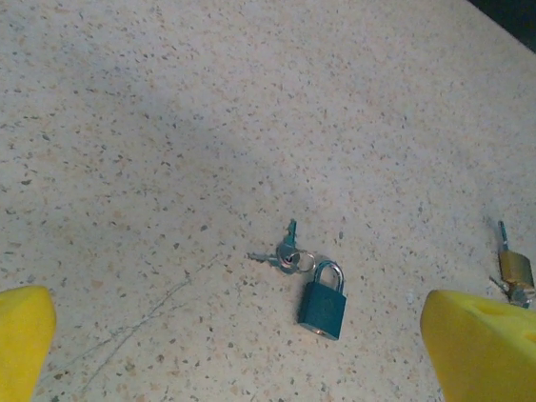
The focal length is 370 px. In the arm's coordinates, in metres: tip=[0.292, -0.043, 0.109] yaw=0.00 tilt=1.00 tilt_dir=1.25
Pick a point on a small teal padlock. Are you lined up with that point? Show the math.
Small teal padlock: pixel (323, 302)
Going straight down, the gripper lands at: (144, 328)
Error right in the picture ~ 0.096 m
Error up in the picture ~ 0.016 m
Picture right, in the arm's axes = (cos(yaw), sin(yaw)) = (cos(0.00), sin(0.00)) = (1.000, 0.000)
Picture up, in the arm's axes = (-sin(yaw), cos(yaw)) = (0.000, 1.000)
Move = error right * picture right + error up * picture up = 0.096 * (1.000, 0.000) + 0.016 * (0.000, 1.000) = (0.096, 0.016) m
Target = tip + move = (0.292, -0.043) + (0.096, 0.016) = (0.388, -0.027) m
Length of the move = sqrt(0.096**2 + 0.016**2) = 0.097 m
Lined up (within 0.02 m)? 0.097 >= 0.02, so no
